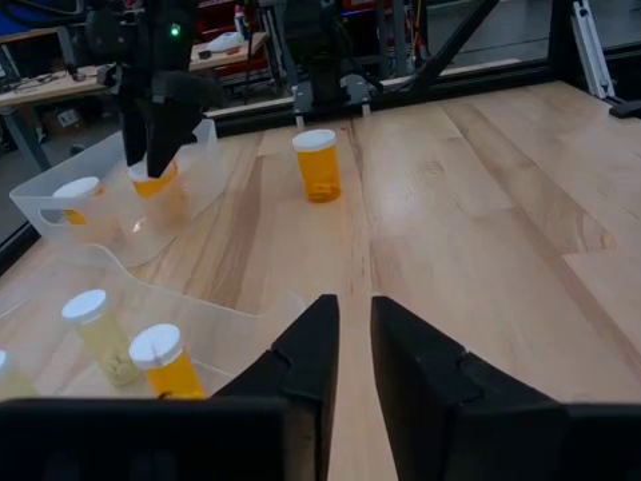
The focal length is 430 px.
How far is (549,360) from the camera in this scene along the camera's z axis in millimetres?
251

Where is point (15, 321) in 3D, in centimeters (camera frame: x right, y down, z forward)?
(-26.6, 7.1, 37.4)

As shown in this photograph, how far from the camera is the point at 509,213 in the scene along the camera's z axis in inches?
15.26

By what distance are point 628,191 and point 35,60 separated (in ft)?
14.130

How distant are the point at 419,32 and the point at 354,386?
12.390ft

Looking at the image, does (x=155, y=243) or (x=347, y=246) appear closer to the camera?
(x=347, y=246)

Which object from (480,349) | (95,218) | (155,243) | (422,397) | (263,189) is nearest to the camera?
(422,397)

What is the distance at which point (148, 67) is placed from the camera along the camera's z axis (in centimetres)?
39.7

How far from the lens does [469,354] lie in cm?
7.4

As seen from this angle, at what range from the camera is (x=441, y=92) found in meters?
0.697

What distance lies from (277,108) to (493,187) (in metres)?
0.432

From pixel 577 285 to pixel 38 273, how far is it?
489mm

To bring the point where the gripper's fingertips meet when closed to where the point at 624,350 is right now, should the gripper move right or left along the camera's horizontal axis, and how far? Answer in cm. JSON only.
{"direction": "right", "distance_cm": 16.6}

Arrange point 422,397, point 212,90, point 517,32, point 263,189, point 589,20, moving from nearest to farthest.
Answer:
point 422,397, point 212,90, point 263,189, point 589,20, point 517,32

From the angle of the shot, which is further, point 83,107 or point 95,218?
point 83,107

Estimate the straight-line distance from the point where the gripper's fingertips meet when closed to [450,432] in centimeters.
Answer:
5.1

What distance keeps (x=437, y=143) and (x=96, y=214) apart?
40.0 cm

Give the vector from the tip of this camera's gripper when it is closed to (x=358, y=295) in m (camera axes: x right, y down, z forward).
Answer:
(0.018, 0.022, 0.218)

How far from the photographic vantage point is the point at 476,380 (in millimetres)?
64

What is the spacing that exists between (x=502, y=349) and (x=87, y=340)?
0.847ft

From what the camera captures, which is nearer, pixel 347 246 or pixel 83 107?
pixel 347 246

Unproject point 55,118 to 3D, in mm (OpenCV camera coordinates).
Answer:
(-2214, -1020, 3600)

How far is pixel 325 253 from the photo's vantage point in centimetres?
38.3

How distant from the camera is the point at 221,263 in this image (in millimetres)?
397

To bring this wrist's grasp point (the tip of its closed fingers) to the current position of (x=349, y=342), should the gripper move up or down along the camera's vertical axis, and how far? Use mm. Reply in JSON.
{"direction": "down", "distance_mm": 48}

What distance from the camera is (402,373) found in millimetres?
79

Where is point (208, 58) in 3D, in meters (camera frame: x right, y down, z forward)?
(-0.540, -0.881, 2.094)
